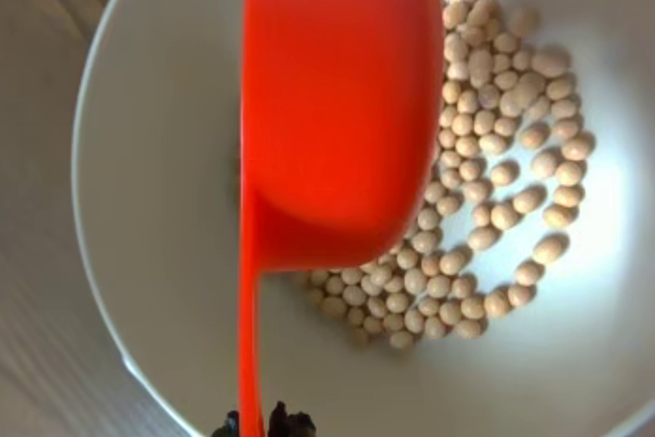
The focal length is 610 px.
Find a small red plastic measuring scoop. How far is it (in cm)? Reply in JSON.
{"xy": [345, 4], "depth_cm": 9.0}
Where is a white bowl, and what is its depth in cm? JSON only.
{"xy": [458, 422], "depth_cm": 16.0}
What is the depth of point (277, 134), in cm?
8.9
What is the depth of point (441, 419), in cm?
16.5
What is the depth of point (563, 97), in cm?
17.1
